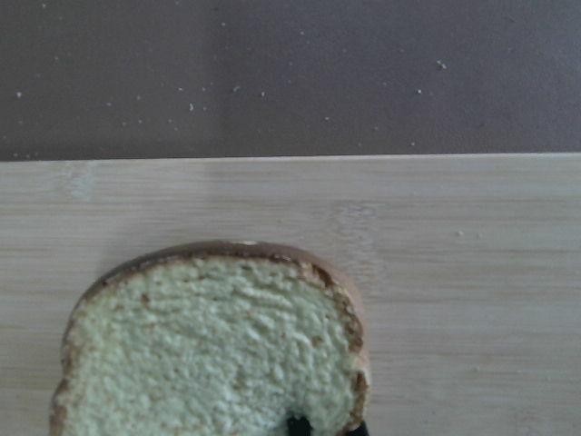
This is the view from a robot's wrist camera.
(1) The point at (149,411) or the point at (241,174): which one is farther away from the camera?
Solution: Measured from the camera, the farther of the point at (149,411) and the point at (241,174) is the point at (241,174).
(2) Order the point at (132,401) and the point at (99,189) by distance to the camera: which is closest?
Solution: Comparing the point at (132,401) and the point at (99,189), the smaller distance from the camera belongs to the point at (132,401).
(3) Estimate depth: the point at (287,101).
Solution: From the viewpoint of this photo, the point at (287,101) is 18.0 centimeters away.
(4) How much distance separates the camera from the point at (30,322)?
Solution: The point at (30,322) sits 16.8 centimeters from the camera.
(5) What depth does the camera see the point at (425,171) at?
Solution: The depth at the point at (425,171) is 16.0 centimeters.
